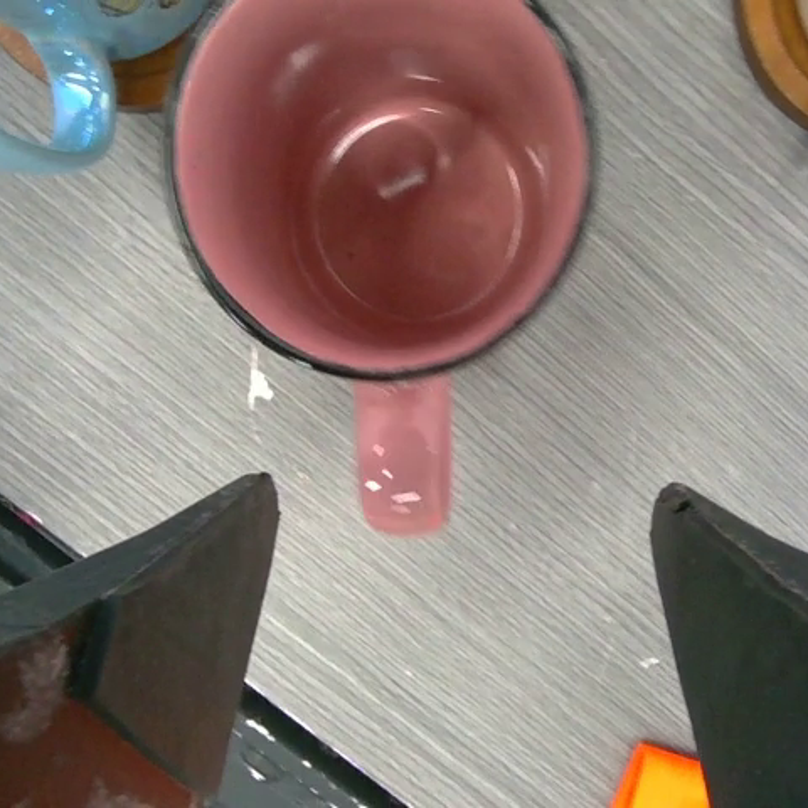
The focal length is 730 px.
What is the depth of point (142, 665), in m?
0.09
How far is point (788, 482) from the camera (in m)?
0.28
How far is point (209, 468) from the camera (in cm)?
28.2
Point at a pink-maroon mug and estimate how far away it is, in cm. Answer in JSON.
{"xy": [377, 118], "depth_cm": 25.2}
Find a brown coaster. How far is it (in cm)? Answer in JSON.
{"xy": [803, 88], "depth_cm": 25.0}
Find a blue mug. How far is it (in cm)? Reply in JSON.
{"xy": [85, 34], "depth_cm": 21.8}
